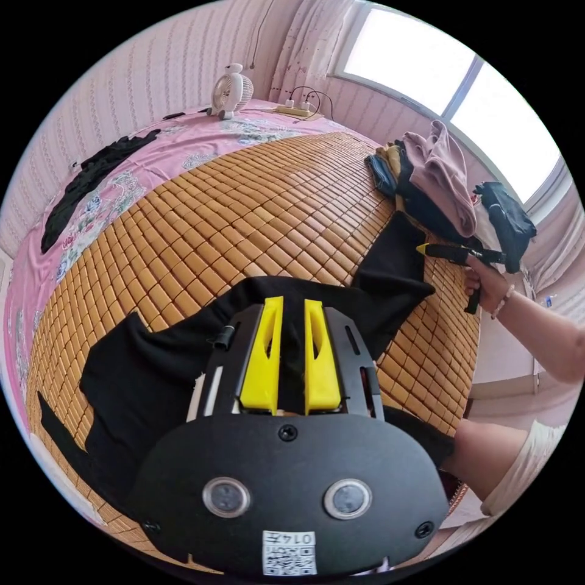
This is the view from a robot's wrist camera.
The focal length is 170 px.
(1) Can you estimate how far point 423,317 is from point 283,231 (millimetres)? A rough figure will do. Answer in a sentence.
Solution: The direct distance between point 283,231 and point 423,317 works out to 374 millimeters.
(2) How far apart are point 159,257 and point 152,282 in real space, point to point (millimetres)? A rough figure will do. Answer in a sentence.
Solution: Point 159,257 and point 152,282 are 54 millimeters apart.
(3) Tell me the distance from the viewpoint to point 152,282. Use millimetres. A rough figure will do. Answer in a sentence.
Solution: The range from the camera to point 152,282 is 250 millimeters.
